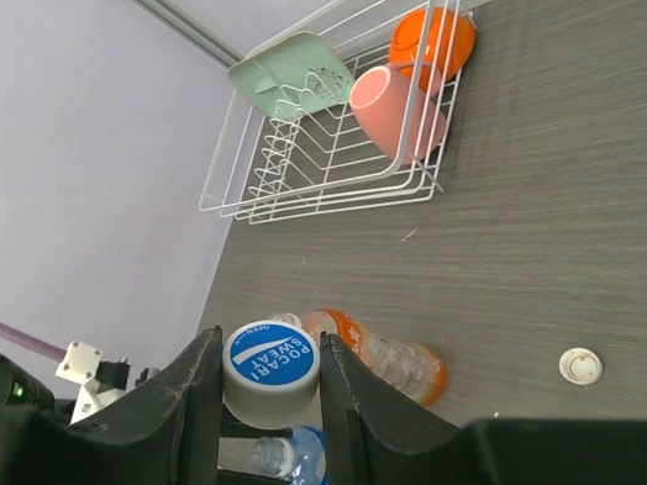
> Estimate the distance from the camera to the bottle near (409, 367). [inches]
18.1
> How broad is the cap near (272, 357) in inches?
0.8
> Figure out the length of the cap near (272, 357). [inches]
1.2
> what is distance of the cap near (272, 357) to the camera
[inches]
5.3
